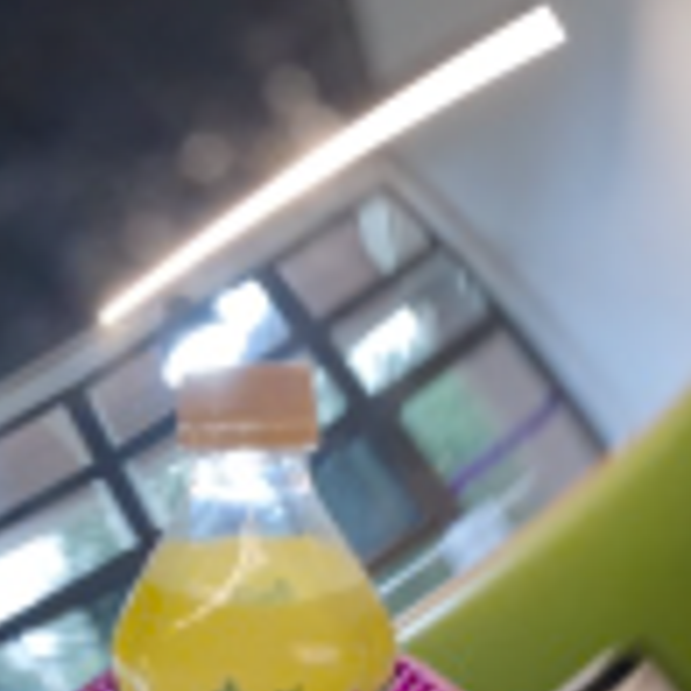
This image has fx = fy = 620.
> Tell me how far into the scene the plastic bottle at (257, 680) sits, measured from the camera. Answer in a sentence.
It's roughly 8 cm from the lens.
> Tell me how far into the scene the point at (609, 377) sits, measured from the camera. Answer in a sentence.
It's roughly 292 cm from the lens.
> Tell me how far into the scene the point at (45, 81) sits, measured from the camera. Answer in a sentence.
It's roughly 208 cm from the lens.
> Tell me how far into the scene the point at (292, 95) sits, measured from the camera. Answer in a sentence.
It's roughly 291 cm from the lens.
> Tell me how far into the scene the point at (482, 468) sits, measured from the camera. Answer in a sentence.
It's roughly 323 cm from the lens.
> Tell me how far into the scene the point at (426, 553) sits, measured from the camera. Answer in a sentence.
It's roughly 305 cm from the lens.
> Pick the nearer of the point at (10, 313) and the point at (370, 419). Answer in a sentence.
That would be the point at (10, 313).
